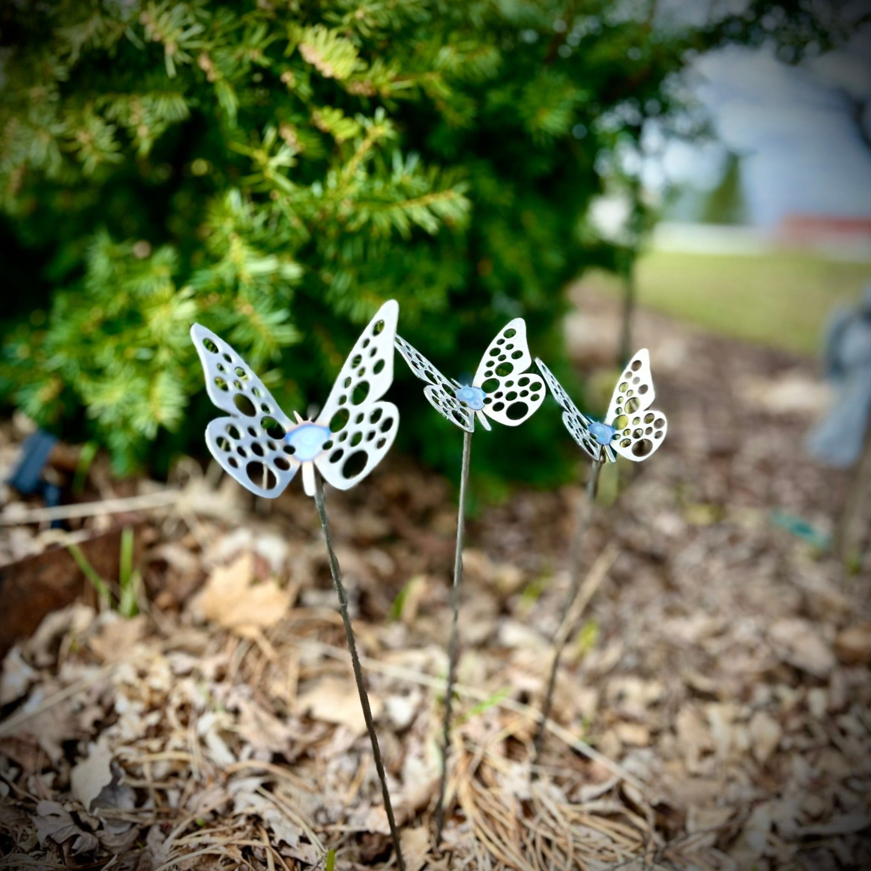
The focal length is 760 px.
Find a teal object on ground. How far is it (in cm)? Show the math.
Position in the image: (802, 530)
Endpoints: (771, 512), (831, 545)
Size in the image = sqrt((831 - 771)^2 + (545 - 512)^2) = 68 px
Physical size ≈ 9.1 cm
Depth = focal length * physical size / size in the image = 760 * 9.1 / 68 = 101.7 cm
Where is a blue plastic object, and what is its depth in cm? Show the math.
Position in the image: (35, 469)
Endpoints: (32, 433), (52, 527)
Size in the image = sqrt((52 - 32)^2 + (527 - 433)^2) = 96 px
Physical size ≈ 9.5 cm
Depth = focal length * physical size / size in the image = 760 * 9.5 / 96 = 75.2 cm
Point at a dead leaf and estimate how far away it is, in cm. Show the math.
Position in the image: (240, 597)
Endpoints: (197, 593), (289, 604)
Size in the image = sqrt((289 - 197)^2 + (604 - 593)^2) = 93 px
Physical size ≈ 8.5 cm
Depth = focal length * physical size / size in the image = 760 * 8.5 / 93 = 69.5 cm
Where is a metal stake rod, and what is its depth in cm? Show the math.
Position in the image: (453, 636)
Endpoints: (436, 845), (467, 430)
Size in the image = sqrt((467 - 436)^2 + (845 - 430)^2) = 416 px
Physical size ≈ 29.7 cm
Depth = focal length * physical size / size in the image = 760 * 29.7 / 416 = 54.3 cm
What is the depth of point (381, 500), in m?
0.951
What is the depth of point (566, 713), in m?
0.711
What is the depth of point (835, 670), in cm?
78.6
